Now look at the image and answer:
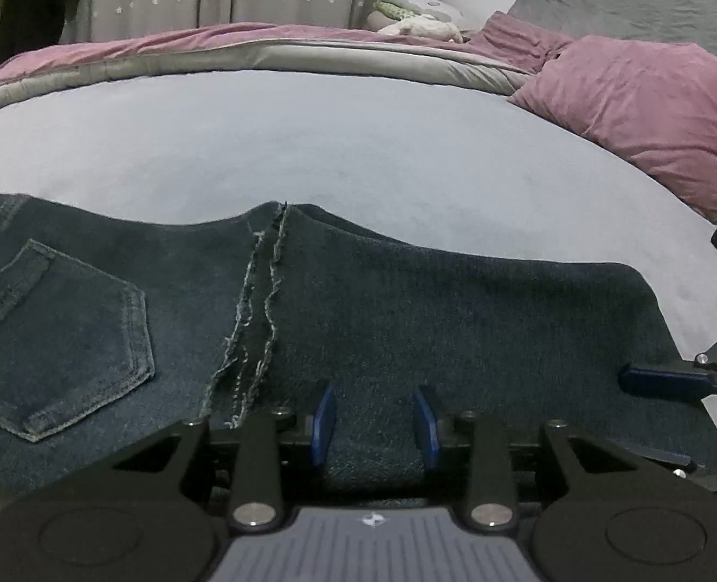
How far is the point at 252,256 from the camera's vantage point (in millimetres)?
209

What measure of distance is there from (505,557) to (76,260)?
0.238 metres

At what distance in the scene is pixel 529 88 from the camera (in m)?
0.876

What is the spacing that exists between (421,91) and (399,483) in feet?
2.824

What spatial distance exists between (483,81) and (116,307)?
107.9cm

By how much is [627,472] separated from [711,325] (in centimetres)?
33.8

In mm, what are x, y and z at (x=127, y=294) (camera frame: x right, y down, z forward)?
(-121, 1, 187)

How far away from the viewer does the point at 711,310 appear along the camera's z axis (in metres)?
0.283

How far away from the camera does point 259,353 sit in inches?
6.42

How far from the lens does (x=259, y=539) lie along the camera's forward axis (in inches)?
2.11

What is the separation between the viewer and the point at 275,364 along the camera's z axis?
0.523 ft

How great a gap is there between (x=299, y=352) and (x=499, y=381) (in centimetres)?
9.0

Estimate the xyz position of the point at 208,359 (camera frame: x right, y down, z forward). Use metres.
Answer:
(-0.064, 0.029, 0.163)

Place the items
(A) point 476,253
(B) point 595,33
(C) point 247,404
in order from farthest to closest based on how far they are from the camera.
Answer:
(B) point 595,33
(A) point 476,253
(C) point 247,404

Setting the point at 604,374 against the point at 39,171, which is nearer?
the point at 604,374

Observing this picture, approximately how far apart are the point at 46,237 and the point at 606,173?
0.715 m

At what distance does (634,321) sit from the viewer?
20.0 cm

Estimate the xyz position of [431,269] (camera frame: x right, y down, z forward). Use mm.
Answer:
(38, -11, 209)

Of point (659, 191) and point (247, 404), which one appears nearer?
point (247, 404)

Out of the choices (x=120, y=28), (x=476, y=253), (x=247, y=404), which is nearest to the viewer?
(x=247, y=404)

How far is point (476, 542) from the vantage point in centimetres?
5.3

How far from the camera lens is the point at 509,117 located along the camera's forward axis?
742mm

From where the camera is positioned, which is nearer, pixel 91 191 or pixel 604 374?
pixel 604 374
